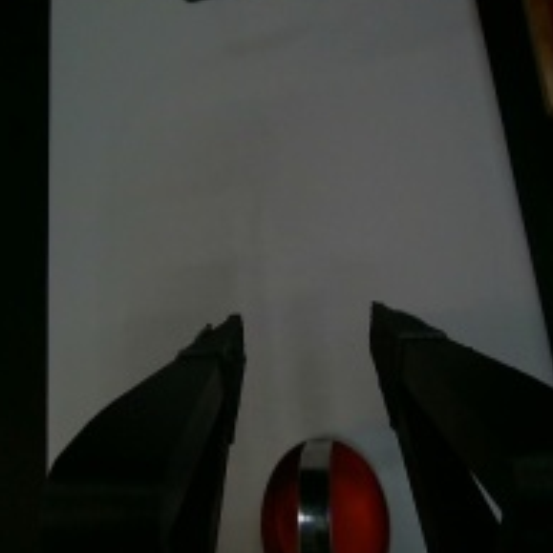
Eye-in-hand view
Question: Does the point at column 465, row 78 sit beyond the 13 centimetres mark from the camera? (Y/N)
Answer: Y.

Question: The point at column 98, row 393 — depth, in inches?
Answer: 9.7 inches, roughly.

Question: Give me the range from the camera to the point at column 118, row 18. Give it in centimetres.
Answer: Its depth is about 29.4 centimetres.

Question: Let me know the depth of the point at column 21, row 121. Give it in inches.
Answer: Approximately 11.6 inches.

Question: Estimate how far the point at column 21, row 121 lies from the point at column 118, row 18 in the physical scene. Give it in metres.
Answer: About 0.082 metres apart.

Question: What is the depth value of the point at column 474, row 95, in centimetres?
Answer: Depth: 23.9 centimetres.

